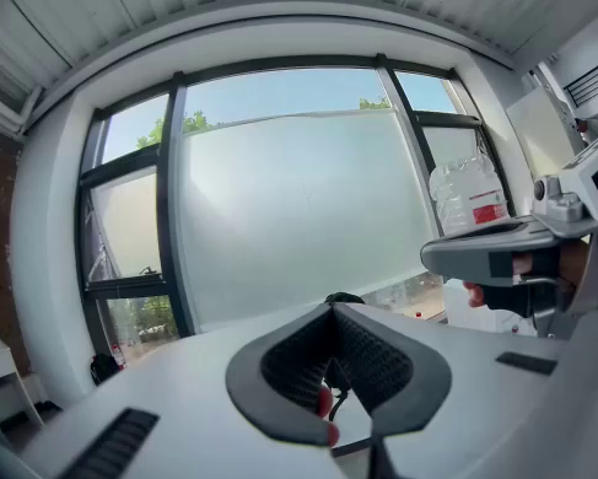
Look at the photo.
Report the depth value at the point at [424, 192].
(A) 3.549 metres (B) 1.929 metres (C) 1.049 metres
(C)
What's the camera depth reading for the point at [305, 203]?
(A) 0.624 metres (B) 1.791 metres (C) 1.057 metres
(C)
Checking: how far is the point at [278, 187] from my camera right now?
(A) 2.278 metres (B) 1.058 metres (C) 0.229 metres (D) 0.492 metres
(B)
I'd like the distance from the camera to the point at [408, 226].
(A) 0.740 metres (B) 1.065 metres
(B)
